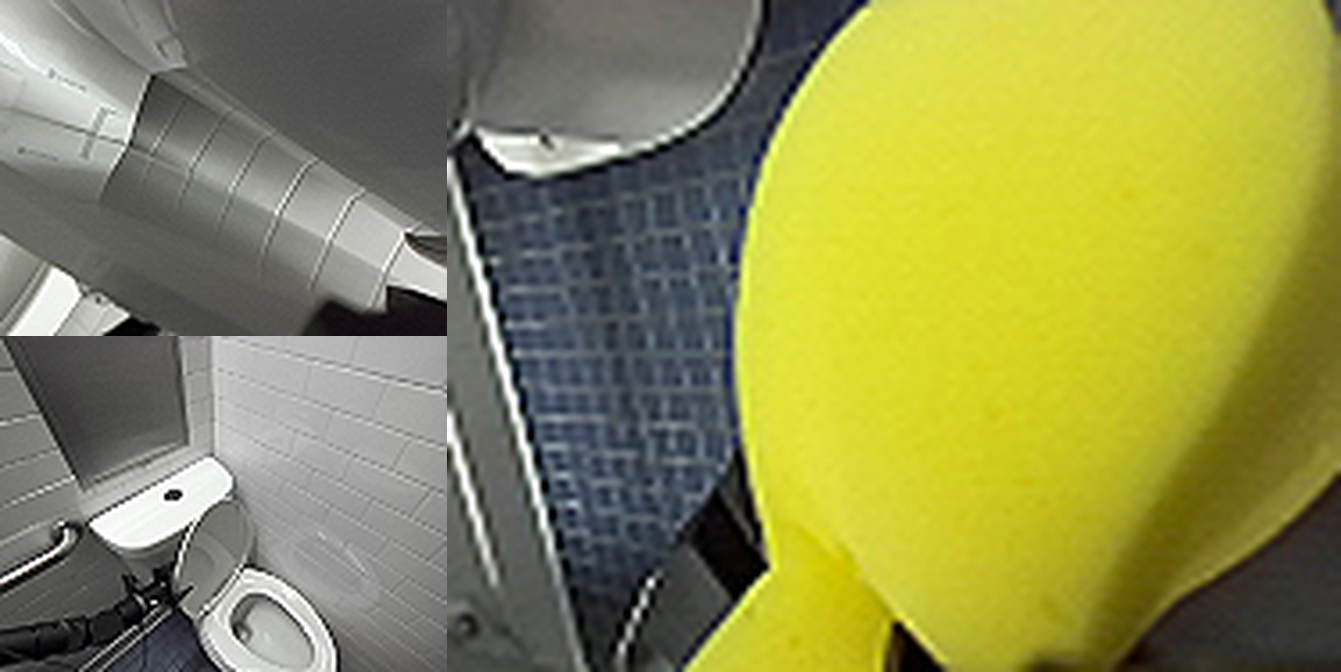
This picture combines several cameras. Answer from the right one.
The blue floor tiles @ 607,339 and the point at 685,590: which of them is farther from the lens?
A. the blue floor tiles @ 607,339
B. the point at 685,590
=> A
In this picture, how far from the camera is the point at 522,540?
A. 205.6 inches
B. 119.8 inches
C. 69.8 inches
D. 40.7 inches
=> D
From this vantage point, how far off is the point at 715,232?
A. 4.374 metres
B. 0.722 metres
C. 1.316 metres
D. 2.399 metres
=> B
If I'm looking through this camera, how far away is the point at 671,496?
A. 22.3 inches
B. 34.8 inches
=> B
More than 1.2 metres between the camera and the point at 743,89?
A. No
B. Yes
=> A
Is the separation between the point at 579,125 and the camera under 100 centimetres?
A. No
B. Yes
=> B
